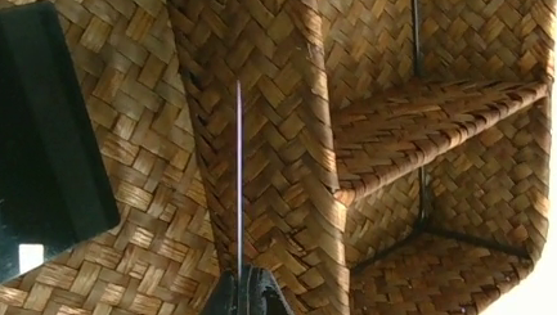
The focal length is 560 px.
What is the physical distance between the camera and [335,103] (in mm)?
282

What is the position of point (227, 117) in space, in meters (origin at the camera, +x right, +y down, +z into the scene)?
(-0.020, -0.015, 0.211)

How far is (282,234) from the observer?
20.7 centimetres

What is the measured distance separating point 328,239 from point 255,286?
0.057m

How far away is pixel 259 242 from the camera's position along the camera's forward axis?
0.221m

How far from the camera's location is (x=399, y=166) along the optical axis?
20.5 cm

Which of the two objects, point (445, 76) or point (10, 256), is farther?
point (445, 76)

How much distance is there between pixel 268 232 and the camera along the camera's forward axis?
0.703ft

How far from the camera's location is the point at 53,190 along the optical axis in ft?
0.639

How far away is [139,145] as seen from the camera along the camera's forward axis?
217mm

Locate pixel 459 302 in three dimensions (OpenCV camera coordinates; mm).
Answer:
(90, 72, 274)

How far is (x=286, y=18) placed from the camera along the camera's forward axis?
170 mm

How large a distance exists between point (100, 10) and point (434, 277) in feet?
0.702

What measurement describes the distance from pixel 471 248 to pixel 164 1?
217 mm

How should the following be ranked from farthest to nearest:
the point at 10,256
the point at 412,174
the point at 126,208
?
the point at 412,174 → the point at 126,208 → the point at 10,256

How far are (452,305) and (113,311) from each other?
16.3 centimetres

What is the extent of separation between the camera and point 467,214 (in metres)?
0.328

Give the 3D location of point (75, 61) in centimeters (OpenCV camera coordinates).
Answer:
(-7.2, -3.4, 19.5)

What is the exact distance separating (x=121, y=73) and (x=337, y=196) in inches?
3.64

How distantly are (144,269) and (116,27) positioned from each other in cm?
9.7

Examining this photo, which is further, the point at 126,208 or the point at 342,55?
the point at 342,55

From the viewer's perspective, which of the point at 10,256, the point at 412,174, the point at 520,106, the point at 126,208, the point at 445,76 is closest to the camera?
the point at 10,256

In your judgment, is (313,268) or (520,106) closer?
(313,268)
